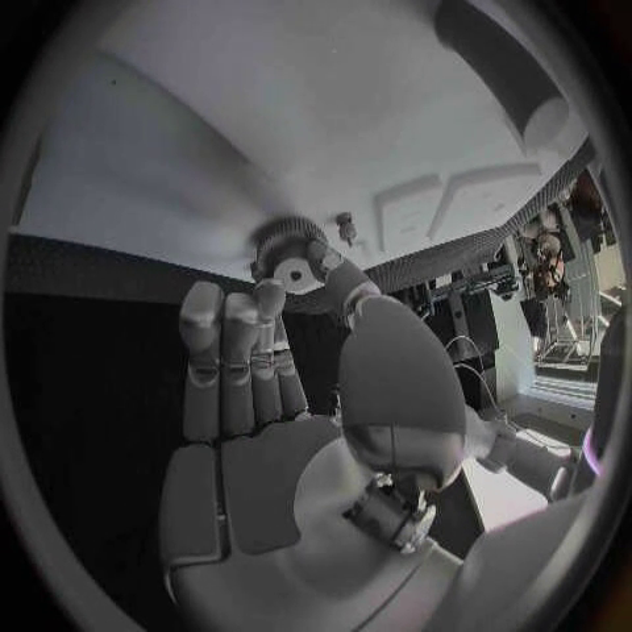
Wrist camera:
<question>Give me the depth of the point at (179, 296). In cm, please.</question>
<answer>about 19.5 cm</answer>
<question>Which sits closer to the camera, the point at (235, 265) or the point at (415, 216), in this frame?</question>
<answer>the point at (415, 216)</answer>
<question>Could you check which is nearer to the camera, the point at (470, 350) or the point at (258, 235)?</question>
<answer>the point at (258, 235)</answer>
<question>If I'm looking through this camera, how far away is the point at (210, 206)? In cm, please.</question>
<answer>about 8.7 cm</answer>
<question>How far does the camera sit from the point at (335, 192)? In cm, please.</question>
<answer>about 10.6 cm</answer>
